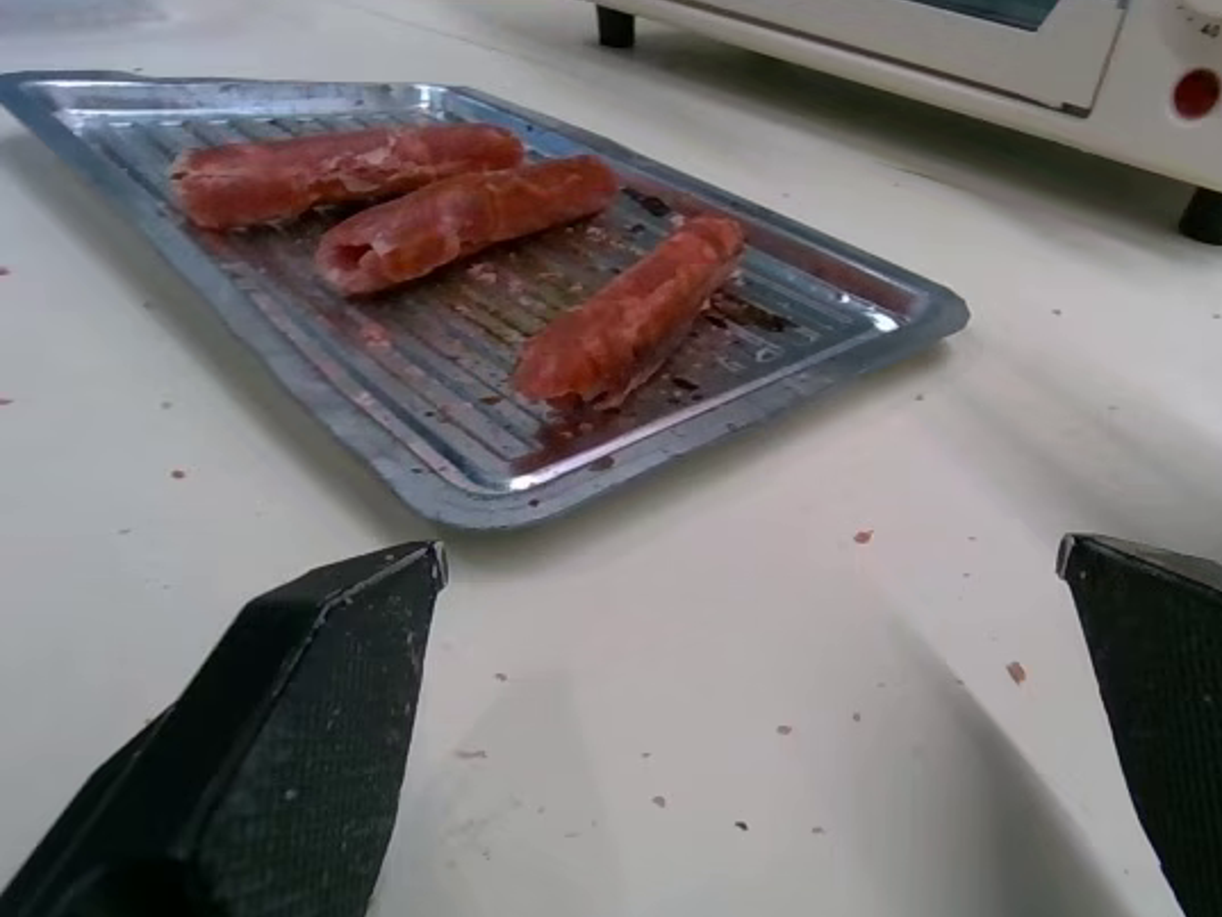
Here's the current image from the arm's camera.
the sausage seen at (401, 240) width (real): 2cm.
